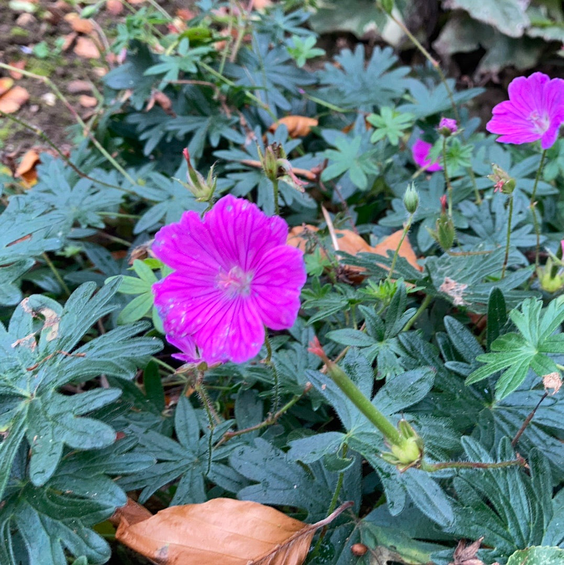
I'm about to grab the palmate green leaf located at (183,459). How wide is it? Report lengths in m.

approximately 0.032 m

Could you tell me the width of the magenta geranium flower located at (227,281)? Report lengths in m.

approximately 0.038 m

Of the magenta geranium flower located at (227,281) and the fallen beech leaf located at (357,245), which one is farther from the camera?

the fallen beech leaf

